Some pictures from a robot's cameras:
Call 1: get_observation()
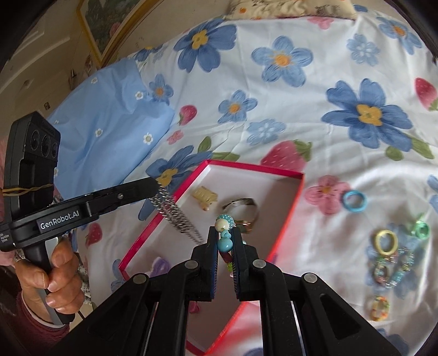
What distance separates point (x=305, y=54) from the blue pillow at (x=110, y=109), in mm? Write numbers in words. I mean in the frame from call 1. Eight hundred forty-two millimetres
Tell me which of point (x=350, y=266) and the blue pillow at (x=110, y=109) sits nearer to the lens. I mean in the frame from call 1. Point (x=350, y=266)
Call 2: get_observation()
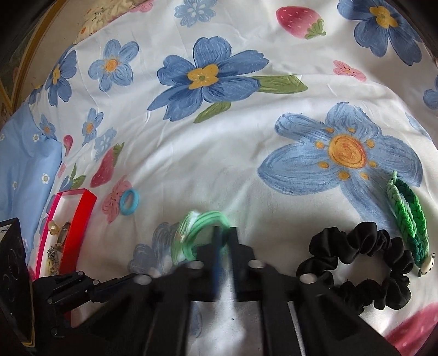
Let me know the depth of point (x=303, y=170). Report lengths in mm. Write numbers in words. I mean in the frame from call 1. Two hundred eighty-seven millimetres
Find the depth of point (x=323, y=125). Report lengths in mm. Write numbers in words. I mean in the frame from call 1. Three hundred thirty-three millimetres
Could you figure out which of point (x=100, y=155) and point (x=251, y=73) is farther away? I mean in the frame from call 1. Point (x=100, y=155)
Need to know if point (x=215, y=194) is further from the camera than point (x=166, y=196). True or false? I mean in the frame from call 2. False
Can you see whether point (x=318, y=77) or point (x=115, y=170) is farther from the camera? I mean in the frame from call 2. Point (x=115, y=170)
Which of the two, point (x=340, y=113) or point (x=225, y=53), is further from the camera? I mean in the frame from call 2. Point (x=225, y=53)
